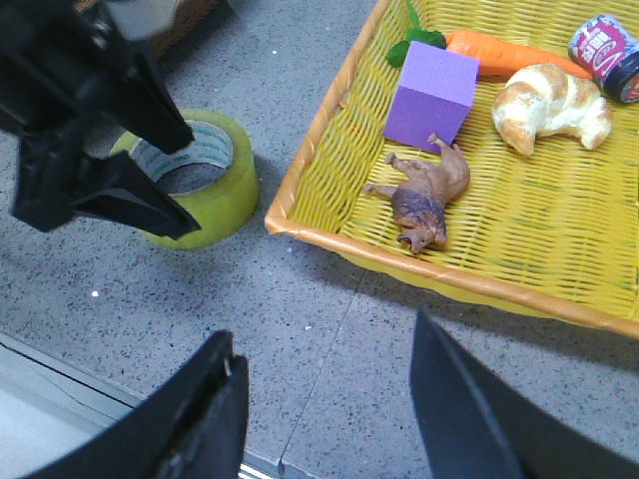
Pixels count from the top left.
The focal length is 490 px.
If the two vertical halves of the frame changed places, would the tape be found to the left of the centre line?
No.

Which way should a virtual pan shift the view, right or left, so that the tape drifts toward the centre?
Left.

